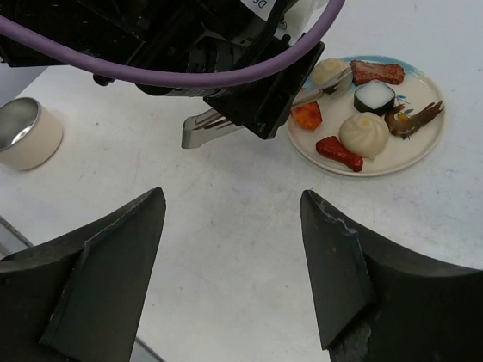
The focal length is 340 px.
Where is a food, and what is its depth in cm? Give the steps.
Location: (328, 146)
Endpoints: (319, 141), (362, 162)
Apparent size = √((362 − 319)² + (162 − 141)²) = 48 px
Actual size ≈ 5.9 cm
Depth = focal length × actual size ÷ apparent size = 340 × 5.9 ÷ 48 = 41.8 cm
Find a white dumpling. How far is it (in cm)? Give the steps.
Location: (364, 131)
Endpoints: (344, 123), (385, 144)
Apparent size = √((385 − 344)² + (144 − 123)²) = 46 px
Actual size ≈ 5.5 cm
Depth = focal length × actual size ÷ apparent size = 340 × 5.5 ÷ 46 = 40.7 cm
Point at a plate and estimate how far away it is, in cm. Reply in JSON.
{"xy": [418, 90], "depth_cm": 46.5}
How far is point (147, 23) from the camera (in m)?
0.180
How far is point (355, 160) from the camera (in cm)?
41.1
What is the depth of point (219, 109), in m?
0.318
